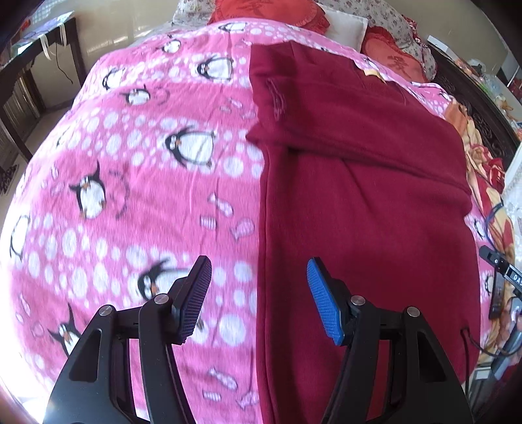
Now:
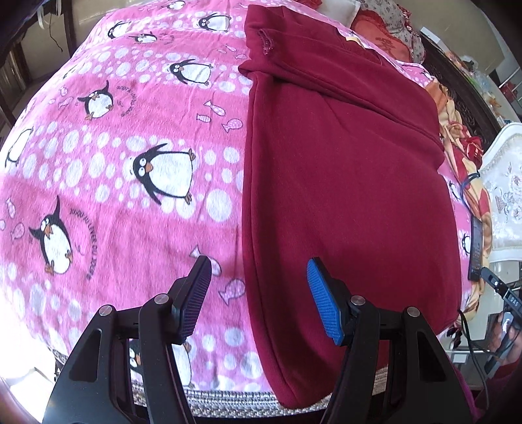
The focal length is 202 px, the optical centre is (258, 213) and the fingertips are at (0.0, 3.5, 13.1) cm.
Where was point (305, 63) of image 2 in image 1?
[324, 122]
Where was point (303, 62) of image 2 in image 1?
[322, 121]
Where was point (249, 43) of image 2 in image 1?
[256, 98]
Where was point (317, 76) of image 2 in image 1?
[338, 138]
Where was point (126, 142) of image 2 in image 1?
[126, 254]
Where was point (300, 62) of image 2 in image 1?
[318, 122]
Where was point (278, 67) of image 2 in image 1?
[293, 134]
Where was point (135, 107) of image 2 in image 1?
[130, 204]
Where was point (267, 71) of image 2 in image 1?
[280, 142]
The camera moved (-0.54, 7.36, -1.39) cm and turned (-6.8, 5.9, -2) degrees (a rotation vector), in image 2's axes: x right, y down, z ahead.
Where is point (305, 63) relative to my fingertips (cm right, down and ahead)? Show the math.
Same point in image 1: (324, 122)
Lens distortion: too large to triangulate
Estimated depth ≈ 20.3 cm
Right of the camera ≈ 6.1 cm
Down from the camera ≈ -19.5 cm
From the fingertips = (right, down, depth) − fingertips = (6.1, -19.5, 20.3) − (0.0, 3.5, 13.1) = (6.1, -23.0, 7.2) cm
Would the fingertips close on that exact spot? no
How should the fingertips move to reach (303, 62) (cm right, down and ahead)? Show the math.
Same point in image 1: (322, 121)
Lens distortion: too large to triangulate
Estimated depth ≈ 20.3 cm
Right of the camera ≈ 5.9 cm
Down from the camera ≈ -19.7 cm
From the fingertips = (right, down, depth) − fingertips = (5.9, -19.7, 20.3) − (0.0, 3.5, 13.1) = (5.9, -23.2, 7.2) cm
Would the fingertips close on that exact spot? no
